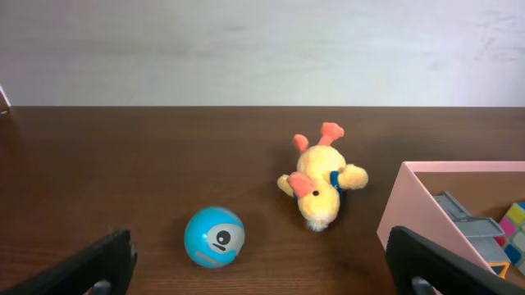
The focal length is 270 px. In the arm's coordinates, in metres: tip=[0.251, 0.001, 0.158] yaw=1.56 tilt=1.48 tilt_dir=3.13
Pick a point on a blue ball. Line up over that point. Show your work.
Blue ball: at (214, 233)
Spot straight below the gripper: below the image
Gap right in the image ~ -0.041 m
Gap up in the image ~ 0.102 m
Image right, in the arm's axes = (cos(yaw), sin(yaw)) = (cos(1.56), sin(1.56)) = (0.011, 1.000)
Image up, in the arm's axes = (-sin(yaw), cos(yaw)) = (-1.000, 0.011)
Move = gap right * image right + gap up * image up = -0.041 * (0.011, 1.000) + 0.102 * (-1.000, 0.011) = (-0.102, -0.040) m
New position = tip + move = (0.251, 0.001) + (-0.102, -0.040) = (0.149, -0.039) m
Length of the move = sqrt((-0.102)**2 + (-0.040)**2) = 0.110 m
Already lined up (within 0.02 m)? 0.110 >= 0.02, so no
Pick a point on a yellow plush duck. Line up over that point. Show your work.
Yellow plush duck: at (323, 176)
Spot straight below the gripper: below the image
Gap right in the image ~ 0.077 m
Gap up in the image ~ 0.198 m
Image right, in the arm's axes = (cos(yaw), sin(yaw)) = (cos(1.56), sin(1.56)) = (0.011, 1.000)
Image up, in the arm's axes = (-sin(yaw), cos(yaw)) = (-1.000, 0.011)
Move = gap right * image right + gap up * image up = 0.077 * (0.011, 1.000) + 0.198 * (-1.000, 0.011) = (-0.197, 0.079) m
New position = tip + move = (0.251, 0.001) + (-0.197, 0.079) = (0.054, 0.080) m
Length of the move = sqrt((-0.197)**2 + 0.079**2) = 0.212 m
Already lined up (within 0.02 m)? 0.212 >= 0.02, so no
